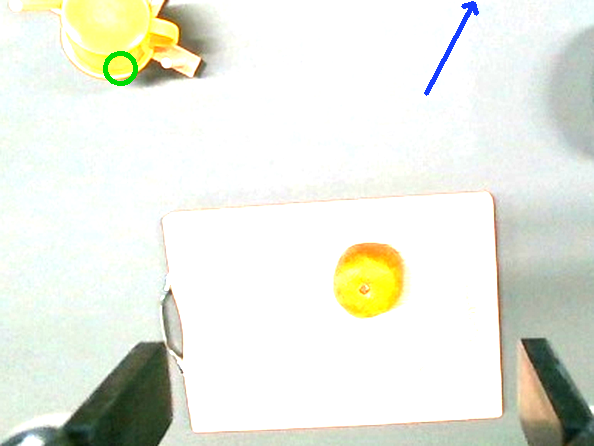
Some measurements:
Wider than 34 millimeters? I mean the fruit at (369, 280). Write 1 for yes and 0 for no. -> 1
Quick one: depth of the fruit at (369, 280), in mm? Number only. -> 544
